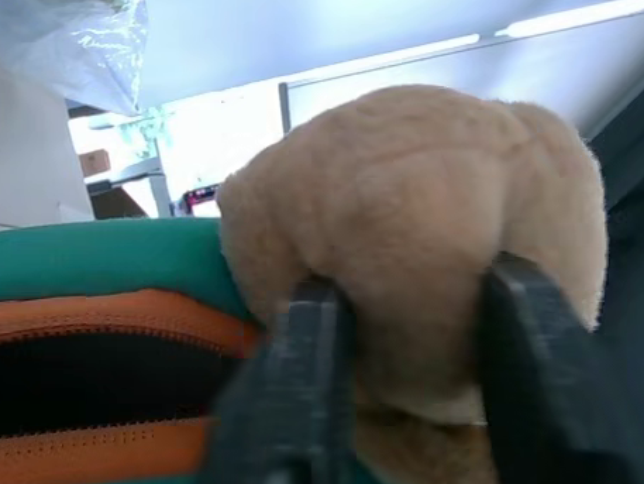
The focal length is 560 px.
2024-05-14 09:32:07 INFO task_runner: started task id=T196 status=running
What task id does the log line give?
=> The log line gives the task id T196.
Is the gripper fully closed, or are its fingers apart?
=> Its fingers are apart.
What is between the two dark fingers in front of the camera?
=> A fuzzy tan plush toy is between the dark fingers.
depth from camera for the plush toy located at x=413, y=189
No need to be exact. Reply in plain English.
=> Seen from the camera, the plush toy located at x=413, y=189 lies at a depth of 8 centimeters.
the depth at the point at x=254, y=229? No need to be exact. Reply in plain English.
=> The point at x=254, y=229 appears at a camera distance of 10 centimeters.
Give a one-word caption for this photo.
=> Plush
